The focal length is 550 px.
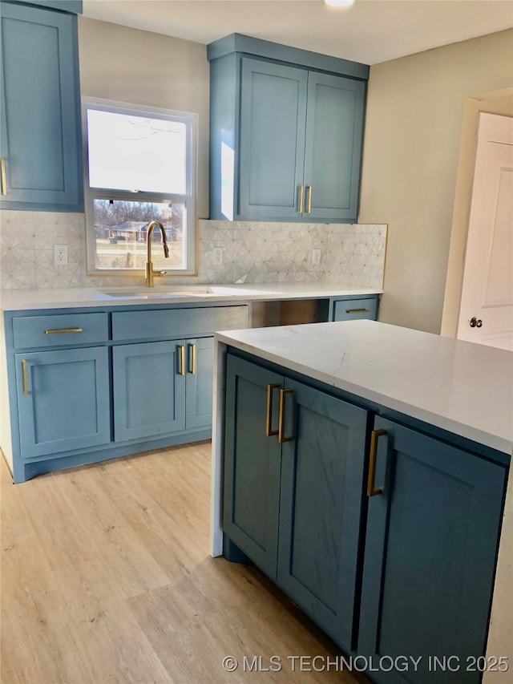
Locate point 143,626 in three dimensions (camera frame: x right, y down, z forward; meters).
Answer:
(-0.38, 0.95, 1.83)

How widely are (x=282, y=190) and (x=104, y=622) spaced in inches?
109

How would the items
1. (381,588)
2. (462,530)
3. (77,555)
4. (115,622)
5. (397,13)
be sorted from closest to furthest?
(462,530) < (381,588) < (115,622) < (77,555) < (397,13)

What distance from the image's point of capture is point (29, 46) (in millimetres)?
2697

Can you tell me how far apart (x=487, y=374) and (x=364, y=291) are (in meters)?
2.23

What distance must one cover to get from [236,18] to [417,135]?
1340 millimetres

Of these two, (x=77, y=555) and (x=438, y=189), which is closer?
(x=77, y=555)

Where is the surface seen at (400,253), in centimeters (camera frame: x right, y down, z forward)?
(98, -60, 375)

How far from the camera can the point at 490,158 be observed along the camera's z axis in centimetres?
328

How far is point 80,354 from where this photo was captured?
2.82 metres

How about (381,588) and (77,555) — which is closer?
(381,588)

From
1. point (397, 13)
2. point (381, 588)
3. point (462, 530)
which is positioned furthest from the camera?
point (397, 13)

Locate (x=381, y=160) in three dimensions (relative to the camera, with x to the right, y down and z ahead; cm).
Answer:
(87, -126, 382)

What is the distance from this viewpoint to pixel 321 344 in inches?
76.0

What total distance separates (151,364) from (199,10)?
191cm

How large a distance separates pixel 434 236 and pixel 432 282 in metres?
0.29

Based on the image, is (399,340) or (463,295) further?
(463,295)

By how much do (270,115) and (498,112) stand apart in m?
1.39

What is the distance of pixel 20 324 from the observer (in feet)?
8.58

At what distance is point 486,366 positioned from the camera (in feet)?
5.57

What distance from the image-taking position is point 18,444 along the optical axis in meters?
2.74

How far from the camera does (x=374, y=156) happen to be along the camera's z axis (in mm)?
3865

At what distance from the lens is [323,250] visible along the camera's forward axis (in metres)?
4.36
